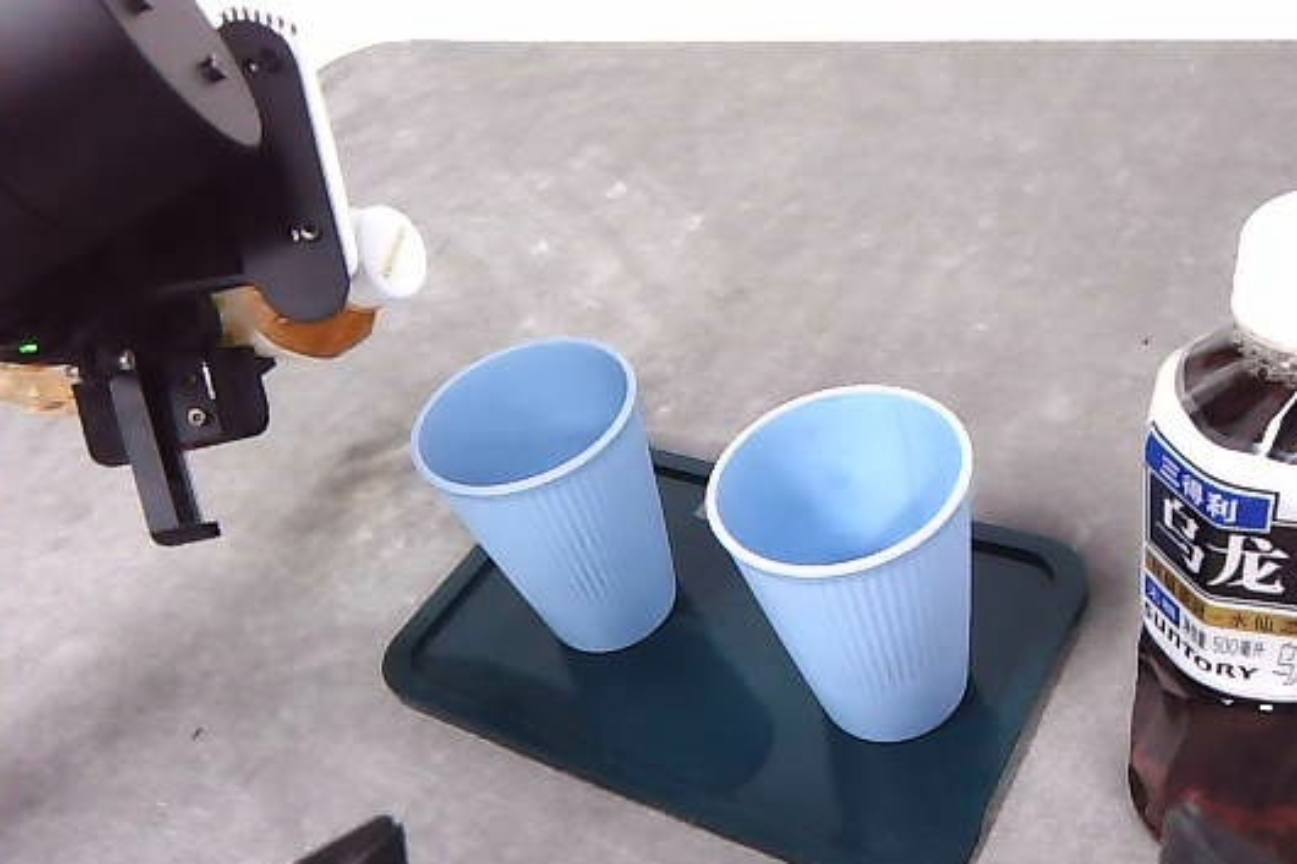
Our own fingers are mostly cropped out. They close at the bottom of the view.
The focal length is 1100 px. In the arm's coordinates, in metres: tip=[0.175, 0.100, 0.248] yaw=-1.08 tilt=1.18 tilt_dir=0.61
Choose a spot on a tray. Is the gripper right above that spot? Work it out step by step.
Tray: at (713, 733)
Spot straight below the gripper: below the image
Gap right in the image ~ -0.083 m
Gap up in the image ~ 0.190 m
Image right, in the arm's axes = (cos(yaw), sin(yaw)) = (cos(-1.08), sin(-1.08)) = (0.471, -0.882)
Image up, in the arm's axes = (-sin(yaw), cos(yaw)) = (0.882, 0.471)
Move = gap right * image right + gap up * image up = -0.083 * (0.471, -0.882) + 0.190 * (0.882, 0.471) = (0.128, 0.163) m
New position = tip + move = (0.175, 0.100) + (0.128, 0.163) = (0.303, 0.263) m
Length of the move = sqrt(0.128**2 + 0.163**2) = 0.207 m
Lined up (within 0.02 m)? 0.207 >= 0.02, so no
